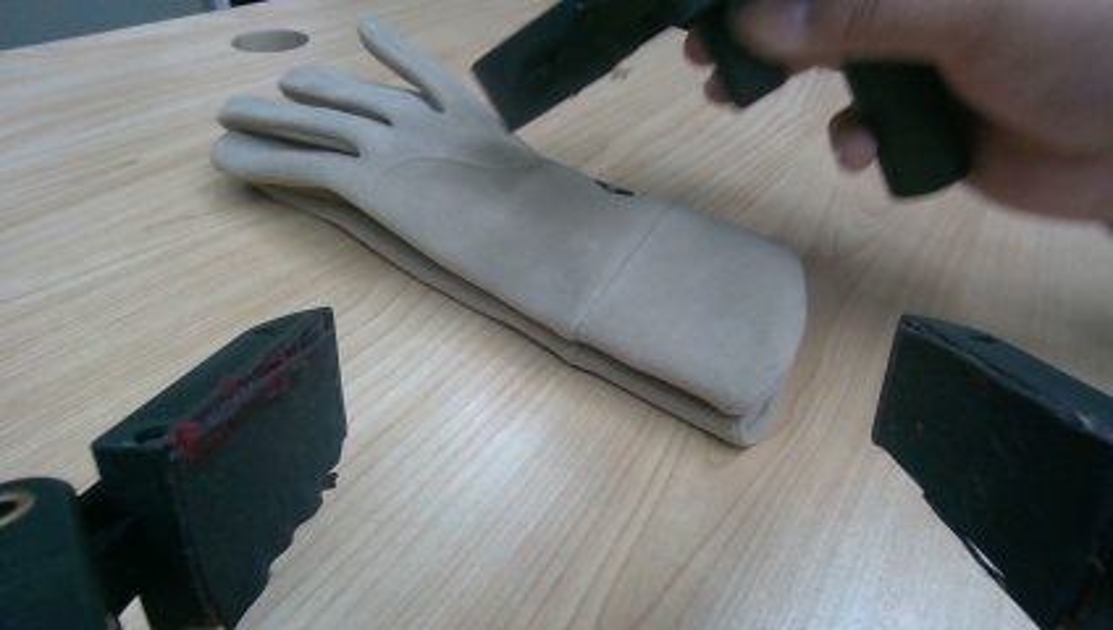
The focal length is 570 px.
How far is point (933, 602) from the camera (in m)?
0.136
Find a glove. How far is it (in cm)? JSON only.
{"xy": [654, 295], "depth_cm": 17.8}
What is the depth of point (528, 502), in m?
0.149
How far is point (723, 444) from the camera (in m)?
0.167
